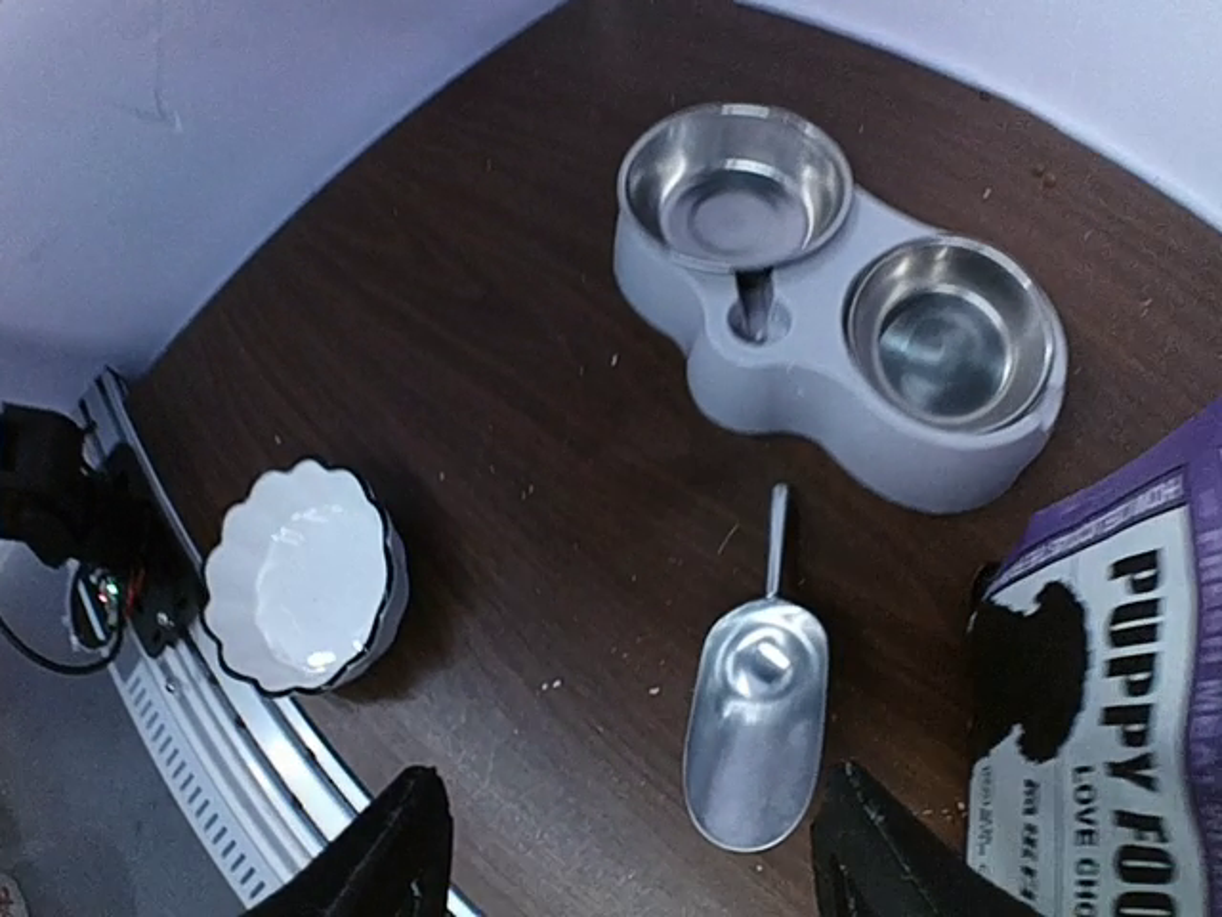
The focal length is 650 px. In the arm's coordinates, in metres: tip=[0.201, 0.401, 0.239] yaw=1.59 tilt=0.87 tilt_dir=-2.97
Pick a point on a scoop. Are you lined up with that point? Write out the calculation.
Scoop: at (758, 717)
Where the gripper would land, going straight down: (706, 764)
Gap right in the picture ≈ 0.022 m
Gap up in the picture ≈ 0.019 m
Picture right, in the arm's axes = (cos(yaw), sin(yaw)) = (cos(1.59), sin(1.59)) = (-0.019, 1.000)
Picture up, in the arm's axes = (-sin(yaw), cos(yaw)) = (-1.000, -0.019)
Move = gap right × picture right + gap up × picture up = 0.022 × (-0.019, 1.000) + 0.019 × (-1.000, -0.019) = (-0.019, 0.022) m
Target = tip + move = (0.201, 0.401) + (-0.019, 0.022) = (0.182, 0.423) m
Distance to move = √((-0.019)² + 0.022²) = 0.029 m
Lined up (within 0.02 m)? 0.029 ≥ 0.02, so no
